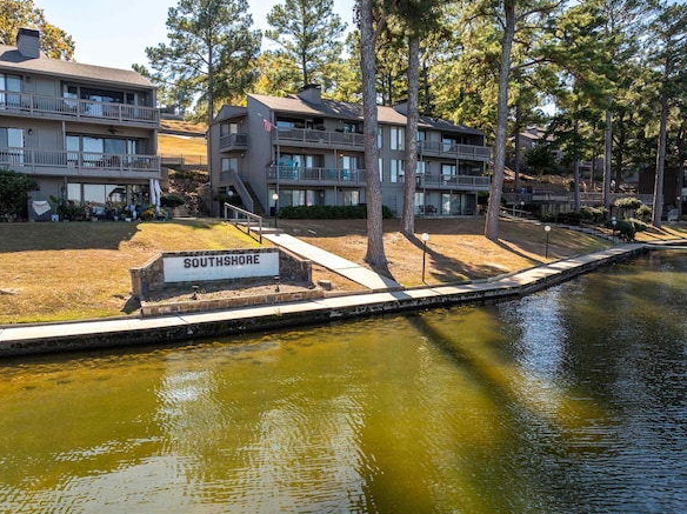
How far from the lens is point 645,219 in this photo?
51.0m

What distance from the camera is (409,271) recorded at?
2224cm

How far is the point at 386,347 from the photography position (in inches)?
520

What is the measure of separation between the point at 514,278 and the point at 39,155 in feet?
76.0

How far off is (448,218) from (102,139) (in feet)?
82.1

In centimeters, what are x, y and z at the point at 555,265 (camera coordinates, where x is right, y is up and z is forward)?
(1169, -45, 2717)

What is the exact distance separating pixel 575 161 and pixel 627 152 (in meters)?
17.9

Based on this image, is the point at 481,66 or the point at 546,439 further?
the point at 481,66

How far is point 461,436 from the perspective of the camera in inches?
320

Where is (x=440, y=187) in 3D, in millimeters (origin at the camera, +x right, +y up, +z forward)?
(7695, 5508, 39050)

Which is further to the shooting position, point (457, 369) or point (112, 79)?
point (112, 79)

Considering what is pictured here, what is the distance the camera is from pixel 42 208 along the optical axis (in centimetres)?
2358

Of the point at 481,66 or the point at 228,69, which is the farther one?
the point at 228,69

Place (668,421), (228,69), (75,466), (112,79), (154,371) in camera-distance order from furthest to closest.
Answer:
(228,69), (112,79), (154,371), (668,421), (75,466)

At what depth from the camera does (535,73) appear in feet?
109

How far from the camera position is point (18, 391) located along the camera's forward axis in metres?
9.66

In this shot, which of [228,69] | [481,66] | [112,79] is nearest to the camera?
[112,79]

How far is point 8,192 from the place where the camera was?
21538mm

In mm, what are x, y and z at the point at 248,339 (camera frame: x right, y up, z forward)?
(-2609, -2266, 13656)

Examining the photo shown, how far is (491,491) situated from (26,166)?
969 inches

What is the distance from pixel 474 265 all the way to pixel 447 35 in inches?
531

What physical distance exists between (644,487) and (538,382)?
402cm

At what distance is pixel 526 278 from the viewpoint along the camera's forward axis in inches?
898
